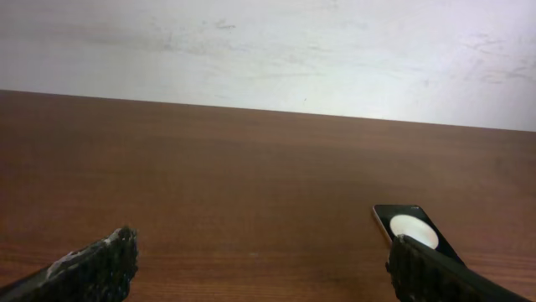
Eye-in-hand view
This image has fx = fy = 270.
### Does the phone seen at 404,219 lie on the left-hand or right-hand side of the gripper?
right

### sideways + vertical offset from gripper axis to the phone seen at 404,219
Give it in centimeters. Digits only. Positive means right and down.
[18, 16]

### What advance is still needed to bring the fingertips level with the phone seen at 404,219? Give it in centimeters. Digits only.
21

